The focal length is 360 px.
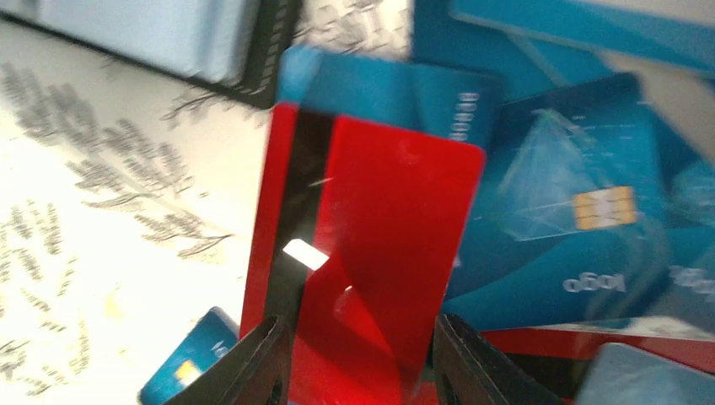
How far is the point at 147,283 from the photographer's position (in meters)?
0.124

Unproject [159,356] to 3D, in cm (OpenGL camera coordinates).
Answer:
(-7.1, -5.4, -12.8)

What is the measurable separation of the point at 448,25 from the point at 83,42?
115 mm

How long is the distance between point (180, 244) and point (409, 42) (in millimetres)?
93

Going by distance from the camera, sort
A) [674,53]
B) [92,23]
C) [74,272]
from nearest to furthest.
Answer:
[674,53]
[92,23]
[74,272]

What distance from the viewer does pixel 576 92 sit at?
7.8cm

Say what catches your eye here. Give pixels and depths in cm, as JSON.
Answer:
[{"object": "red card", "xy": [387, 236], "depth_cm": 9.0}]

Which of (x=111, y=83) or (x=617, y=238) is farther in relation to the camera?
(x=111, y=83)

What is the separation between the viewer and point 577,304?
84mm

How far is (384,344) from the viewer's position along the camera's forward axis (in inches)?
3.71

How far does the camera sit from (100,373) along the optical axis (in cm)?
13.8

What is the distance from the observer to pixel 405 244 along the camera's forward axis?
0.089 metres

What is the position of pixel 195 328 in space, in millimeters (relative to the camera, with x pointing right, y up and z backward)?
(-55, -41, -120)

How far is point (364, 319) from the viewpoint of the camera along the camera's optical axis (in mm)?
94

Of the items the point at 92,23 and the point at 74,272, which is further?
the point at 74,272

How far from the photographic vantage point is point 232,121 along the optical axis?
10.5 cm

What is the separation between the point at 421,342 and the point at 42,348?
0.510 ft

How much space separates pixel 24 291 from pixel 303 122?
0.142 meters
